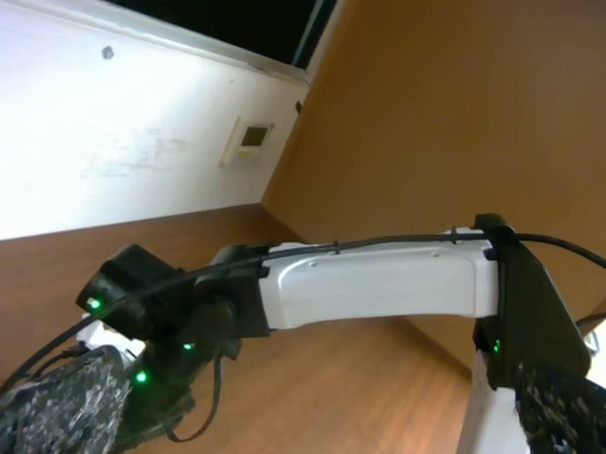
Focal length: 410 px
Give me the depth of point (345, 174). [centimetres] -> 109.9 cm
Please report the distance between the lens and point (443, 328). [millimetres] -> 1000 mm
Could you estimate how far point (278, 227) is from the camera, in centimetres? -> 118.6 cm
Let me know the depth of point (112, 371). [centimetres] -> 9.1 cm
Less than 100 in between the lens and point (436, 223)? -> yes
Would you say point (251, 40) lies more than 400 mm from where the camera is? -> yes
